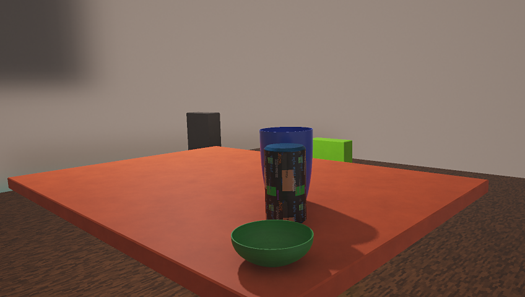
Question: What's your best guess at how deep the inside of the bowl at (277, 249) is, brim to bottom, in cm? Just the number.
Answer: 3.2

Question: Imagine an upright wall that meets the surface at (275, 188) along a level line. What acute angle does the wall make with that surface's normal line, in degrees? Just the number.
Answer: 90

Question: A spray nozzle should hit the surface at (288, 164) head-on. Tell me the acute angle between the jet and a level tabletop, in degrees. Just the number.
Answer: 0

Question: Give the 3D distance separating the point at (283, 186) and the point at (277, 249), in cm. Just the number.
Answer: 16.9

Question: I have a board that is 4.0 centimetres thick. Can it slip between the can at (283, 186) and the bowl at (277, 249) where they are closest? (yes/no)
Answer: Yes

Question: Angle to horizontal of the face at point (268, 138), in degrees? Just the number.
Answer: 90

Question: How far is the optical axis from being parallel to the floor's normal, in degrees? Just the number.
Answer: 82

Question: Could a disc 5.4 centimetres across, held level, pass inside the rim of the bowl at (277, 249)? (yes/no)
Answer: Yes

